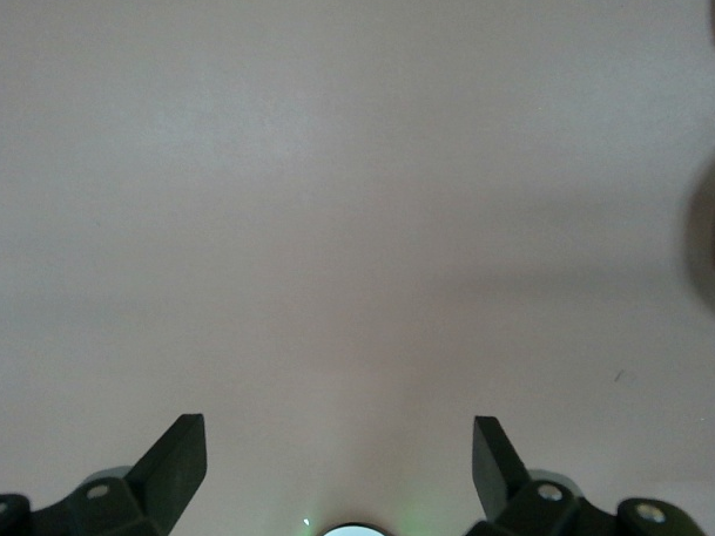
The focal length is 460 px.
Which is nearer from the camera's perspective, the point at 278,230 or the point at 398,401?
the point at 278,230

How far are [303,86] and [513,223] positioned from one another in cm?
31.8

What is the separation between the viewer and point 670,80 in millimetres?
534

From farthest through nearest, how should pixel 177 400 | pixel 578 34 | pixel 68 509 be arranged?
pixel 177 400
pixel 578 34
pixel 68 509

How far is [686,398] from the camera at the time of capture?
0.624 metres

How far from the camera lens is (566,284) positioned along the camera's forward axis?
0.600 metres

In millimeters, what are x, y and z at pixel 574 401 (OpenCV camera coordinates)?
(310, 191, 638)

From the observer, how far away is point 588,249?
0.587 metres

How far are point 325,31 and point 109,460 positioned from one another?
27.90 inches

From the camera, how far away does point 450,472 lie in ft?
2.226

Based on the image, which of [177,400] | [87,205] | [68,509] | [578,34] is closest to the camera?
[68,509]

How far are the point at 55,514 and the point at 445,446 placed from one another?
2.079 ft

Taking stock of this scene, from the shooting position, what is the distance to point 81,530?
9.2 centimetres

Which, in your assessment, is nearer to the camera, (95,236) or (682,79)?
(682,79)

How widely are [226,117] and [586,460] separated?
0.698 meters

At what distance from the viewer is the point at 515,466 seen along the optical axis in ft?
0.381

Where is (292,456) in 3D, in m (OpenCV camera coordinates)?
(-0.098, 0.289, 0.693)

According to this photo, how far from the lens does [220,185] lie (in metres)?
0.604

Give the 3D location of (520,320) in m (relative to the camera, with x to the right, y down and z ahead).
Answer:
(0.223, 0.072, 0.616)

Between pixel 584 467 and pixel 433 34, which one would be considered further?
pixel 584 467

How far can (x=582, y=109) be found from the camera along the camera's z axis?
0.548 meters

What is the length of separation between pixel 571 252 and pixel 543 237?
0.043 meters

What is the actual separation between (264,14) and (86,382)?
1.909 feet
